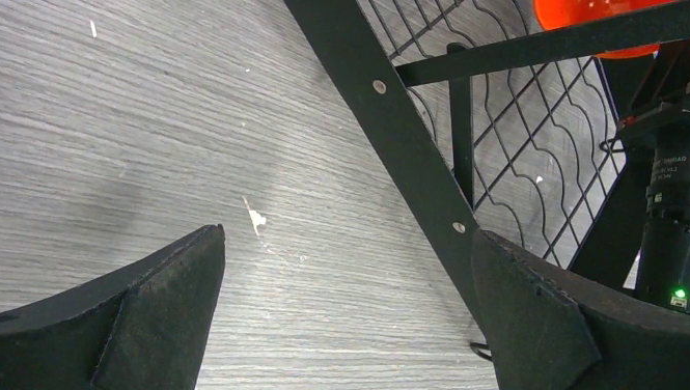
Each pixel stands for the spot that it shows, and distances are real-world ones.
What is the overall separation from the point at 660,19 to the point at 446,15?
216mm

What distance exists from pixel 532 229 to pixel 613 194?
12.6cm

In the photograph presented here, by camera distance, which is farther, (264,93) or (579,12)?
(579,12)

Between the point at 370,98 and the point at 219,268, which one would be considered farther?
the point at 370,98

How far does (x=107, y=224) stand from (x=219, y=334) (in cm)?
8.1

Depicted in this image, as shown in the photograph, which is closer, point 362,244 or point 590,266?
point 362,244

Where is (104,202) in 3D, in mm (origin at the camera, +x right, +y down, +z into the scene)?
(-112, 4, 210)

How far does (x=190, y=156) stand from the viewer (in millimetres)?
231

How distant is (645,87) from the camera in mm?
310

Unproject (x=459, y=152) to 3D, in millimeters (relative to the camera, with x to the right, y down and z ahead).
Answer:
(60, -22, 233)

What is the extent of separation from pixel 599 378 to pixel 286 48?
0.234 m

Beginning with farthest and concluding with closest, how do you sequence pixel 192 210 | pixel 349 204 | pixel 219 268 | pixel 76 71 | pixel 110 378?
1. pixel 349 204
2. pixel 192 210
3. pixel 76 71
4. pixel 219 268
5. pixel 110 378

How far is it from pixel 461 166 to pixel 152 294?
179 mm

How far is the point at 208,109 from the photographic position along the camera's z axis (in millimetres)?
236

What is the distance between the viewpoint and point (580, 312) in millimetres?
79

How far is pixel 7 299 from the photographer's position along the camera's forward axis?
0.190 m

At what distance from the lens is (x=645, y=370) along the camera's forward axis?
61 mm

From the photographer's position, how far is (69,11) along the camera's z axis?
199 mm

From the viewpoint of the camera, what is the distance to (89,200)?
20.6 cm

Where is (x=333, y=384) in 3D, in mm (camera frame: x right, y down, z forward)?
(-7, 119, 285)

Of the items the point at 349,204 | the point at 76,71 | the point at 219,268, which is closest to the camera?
the point at 219,268

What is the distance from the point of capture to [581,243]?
0.408 meters

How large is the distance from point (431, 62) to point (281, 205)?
117 mm
